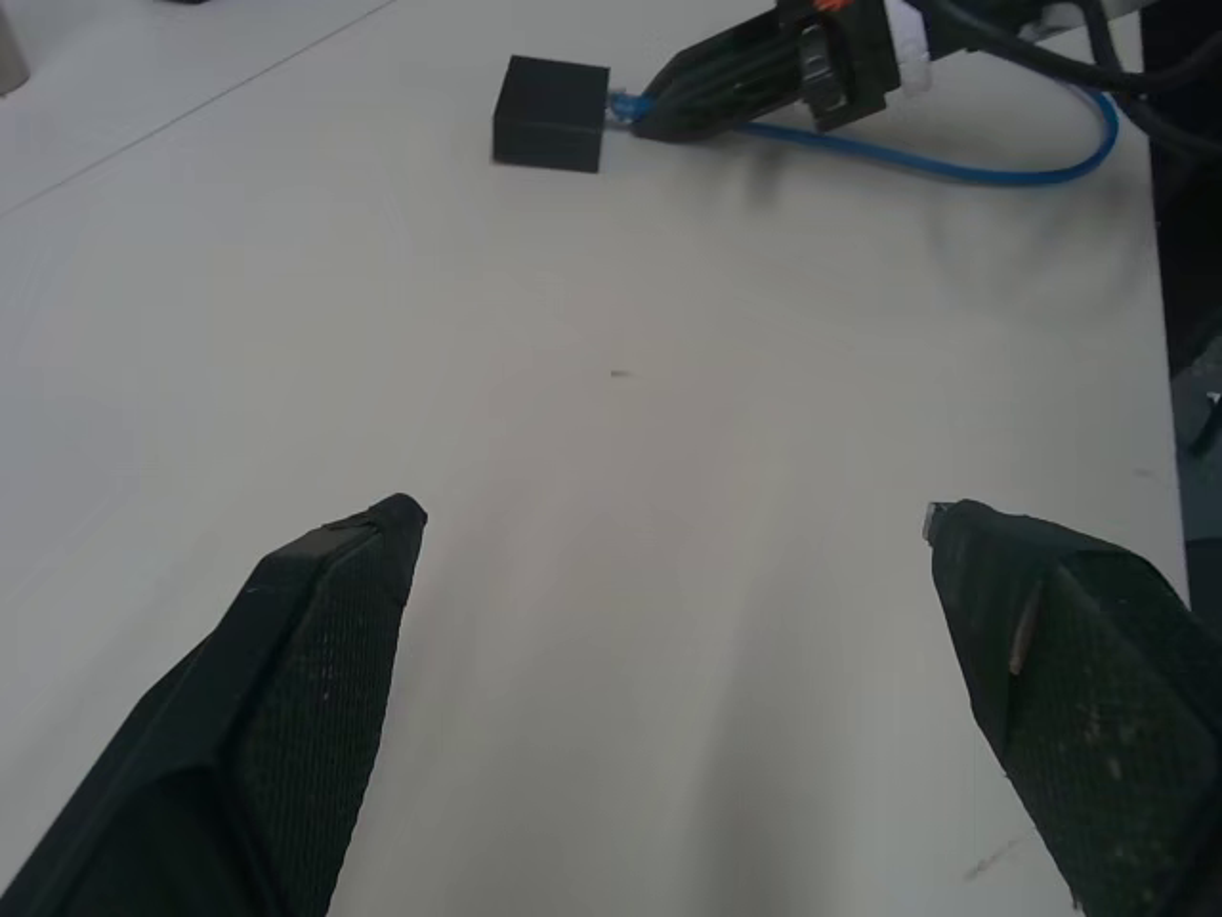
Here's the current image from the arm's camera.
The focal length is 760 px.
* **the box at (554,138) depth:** 0.289 m
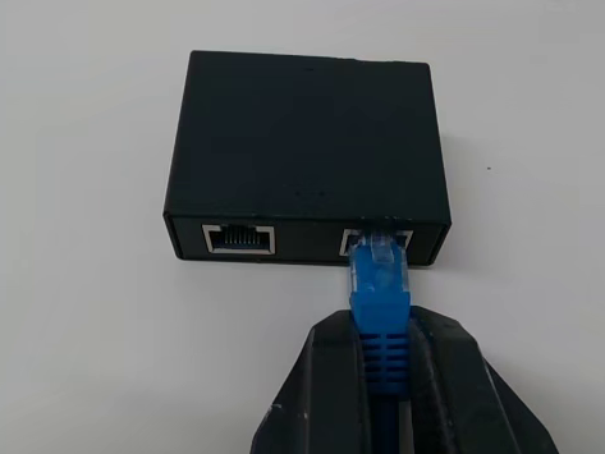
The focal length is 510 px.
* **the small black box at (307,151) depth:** 0.103 m
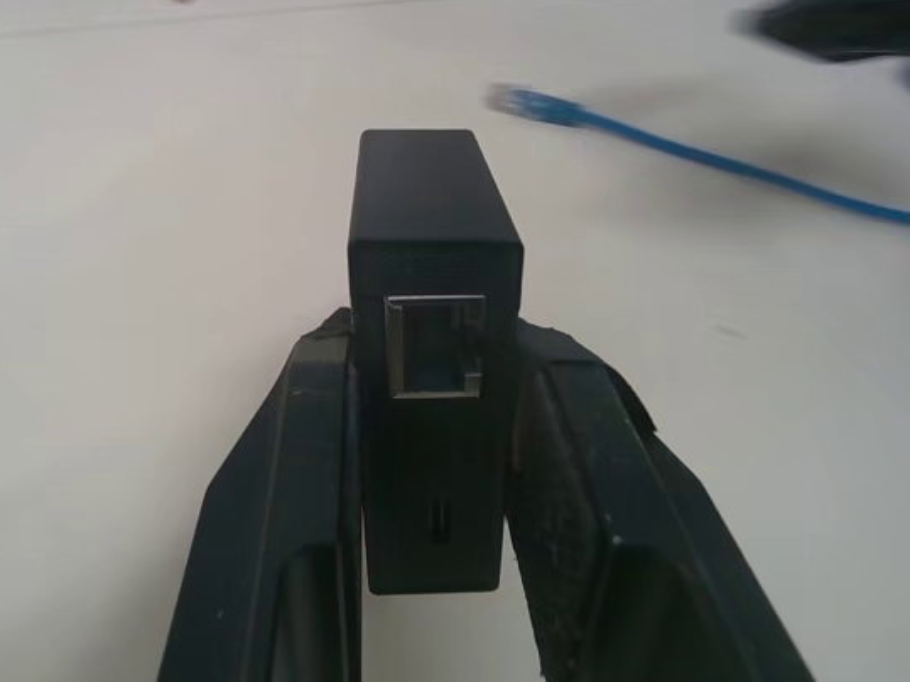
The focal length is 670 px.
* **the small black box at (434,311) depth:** 0.077 m
